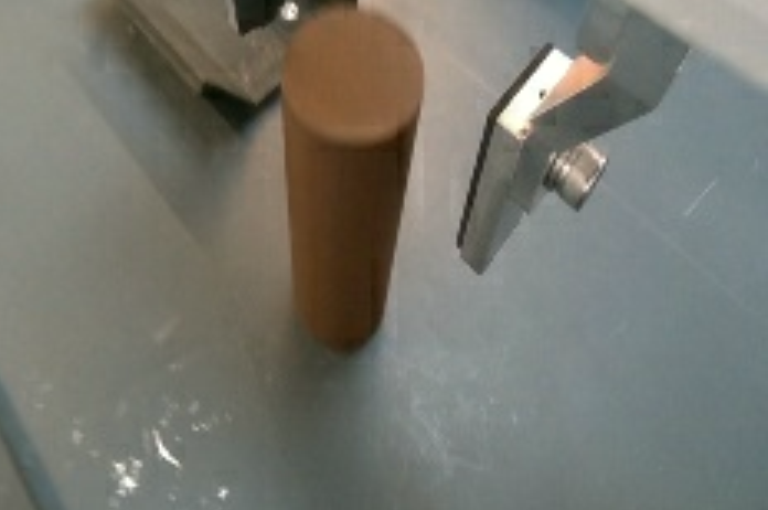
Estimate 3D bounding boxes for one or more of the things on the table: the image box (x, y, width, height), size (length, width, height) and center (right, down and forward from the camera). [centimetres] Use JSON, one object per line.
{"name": "brown wooden cylinder", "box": [281, 7, 143, 341], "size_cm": [3.8, 3.7, 10.1], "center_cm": [-1.3, -1.6, 18.2]}

